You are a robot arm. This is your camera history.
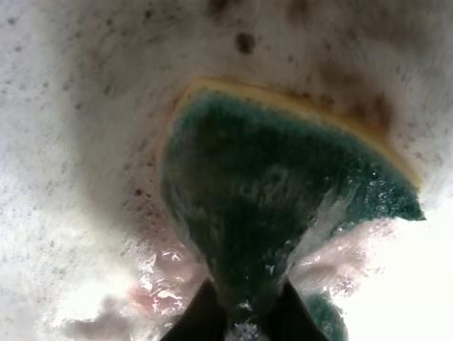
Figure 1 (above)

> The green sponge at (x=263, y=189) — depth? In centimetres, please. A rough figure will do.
7 cm.
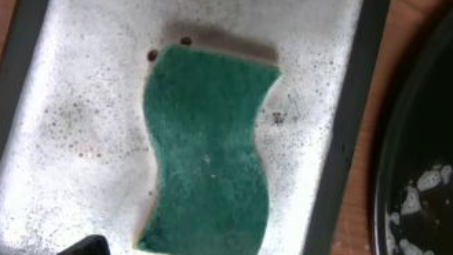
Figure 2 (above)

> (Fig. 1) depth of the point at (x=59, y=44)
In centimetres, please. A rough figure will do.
7 cm.
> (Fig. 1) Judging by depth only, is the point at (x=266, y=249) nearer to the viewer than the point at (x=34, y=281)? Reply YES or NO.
YES.
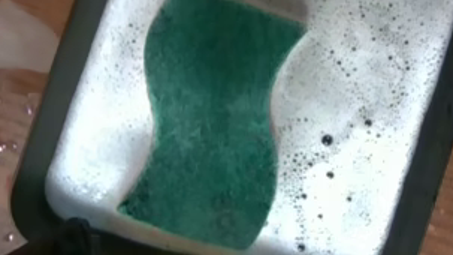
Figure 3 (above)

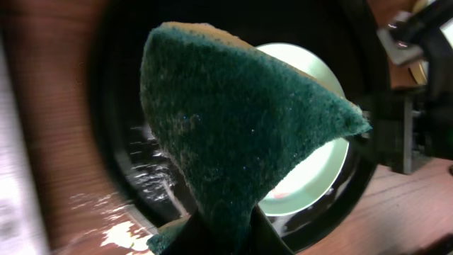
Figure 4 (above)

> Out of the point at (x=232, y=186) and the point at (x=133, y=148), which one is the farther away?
The point at (x=133, y=148).
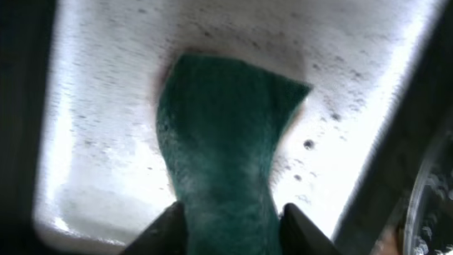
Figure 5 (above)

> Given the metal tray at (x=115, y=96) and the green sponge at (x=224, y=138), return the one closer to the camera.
The green sponge.
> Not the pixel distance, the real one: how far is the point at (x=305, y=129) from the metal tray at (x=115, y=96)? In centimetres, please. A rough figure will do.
10 cm.
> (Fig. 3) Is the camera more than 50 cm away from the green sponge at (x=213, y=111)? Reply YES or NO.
NO.
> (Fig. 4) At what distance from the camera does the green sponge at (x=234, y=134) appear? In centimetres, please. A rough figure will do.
7 cm.
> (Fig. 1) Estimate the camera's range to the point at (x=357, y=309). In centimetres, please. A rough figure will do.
10 cm.
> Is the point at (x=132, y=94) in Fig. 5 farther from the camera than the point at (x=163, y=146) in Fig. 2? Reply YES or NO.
NO.
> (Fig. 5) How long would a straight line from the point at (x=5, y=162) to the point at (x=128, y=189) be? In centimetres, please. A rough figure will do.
6 cm.
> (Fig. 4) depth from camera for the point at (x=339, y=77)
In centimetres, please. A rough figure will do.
30 cm.
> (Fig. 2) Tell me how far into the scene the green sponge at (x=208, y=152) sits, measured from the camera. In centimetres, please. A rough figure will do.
25 cm.
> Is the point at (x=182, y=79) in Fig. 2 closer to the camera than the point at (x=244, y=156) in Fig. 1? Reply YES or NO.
NO.
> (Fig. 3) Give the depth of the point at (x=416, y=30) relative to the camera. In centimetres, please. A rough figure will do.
24 cm.
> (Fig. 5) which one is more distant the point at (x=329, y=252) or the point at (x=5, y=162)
The point at (x=5, y=162).
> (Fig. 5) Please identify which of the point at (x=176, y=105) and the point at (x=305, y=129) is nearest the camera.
The point at (x=176, y=105).
